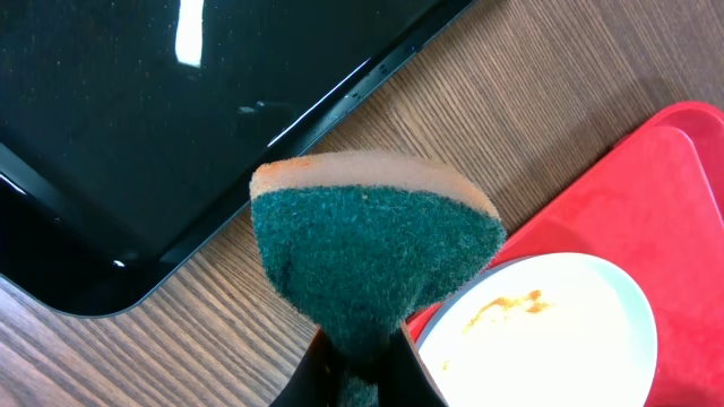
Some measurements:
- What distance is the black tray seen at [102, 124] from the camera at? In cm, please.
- About 16.4 centimeters.
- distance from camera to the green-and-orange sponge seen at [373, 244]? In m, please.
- Close to 0.069 meters.
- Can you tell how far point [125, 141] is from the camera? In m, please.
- 0.167 meters, roughly.
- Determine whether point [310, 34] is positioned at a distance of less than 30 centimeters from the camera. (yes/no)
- Yes.
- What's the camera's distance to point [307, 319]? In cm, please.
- Looks like 21.0 centimeters.
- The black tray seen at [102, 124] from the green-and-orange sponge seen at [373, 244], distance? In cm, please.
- 15.8 centimeters
